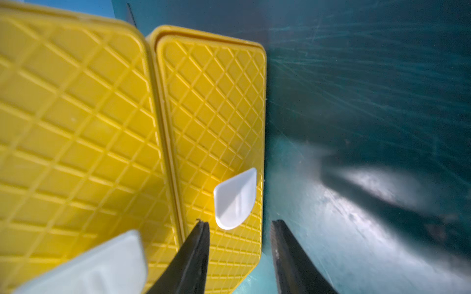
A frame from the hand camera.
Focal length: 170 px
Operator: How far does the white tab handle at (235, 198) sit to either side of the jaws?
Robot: 0.2 in to the left, approximately.
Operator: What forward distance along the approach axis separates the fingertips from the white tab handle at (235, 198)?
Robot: Approx. 0.6 in.
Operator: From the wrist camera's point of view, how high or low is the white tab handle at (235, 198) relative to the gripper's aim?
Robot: 0.5 in up relative to the gripper axis.
